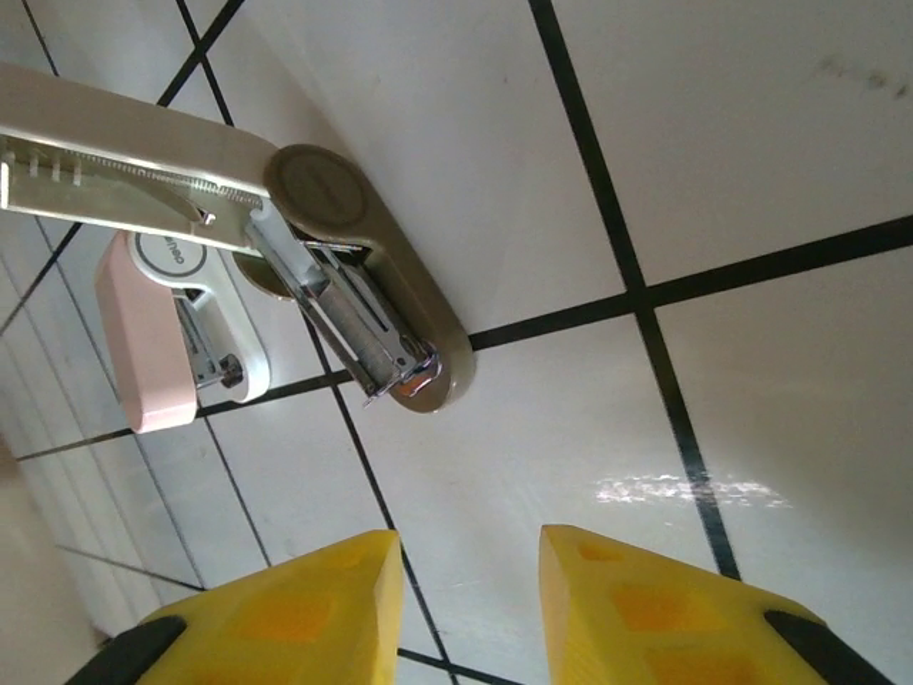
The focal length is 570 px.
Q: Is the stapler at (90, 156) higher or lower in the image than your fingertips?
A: Higher
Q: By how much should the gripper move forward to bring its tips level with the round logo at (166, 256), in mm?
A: 100 mm
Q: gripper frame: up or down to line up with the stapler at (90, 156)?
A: Up
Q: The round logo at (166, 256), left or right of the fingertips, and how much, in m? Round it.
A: Left 0.09 m
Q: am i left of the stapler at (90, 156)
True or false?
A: False
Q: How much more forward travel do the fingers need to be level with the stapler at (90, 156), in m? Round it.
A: 0.04 m
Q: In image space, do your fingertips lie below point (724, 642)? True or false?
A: False
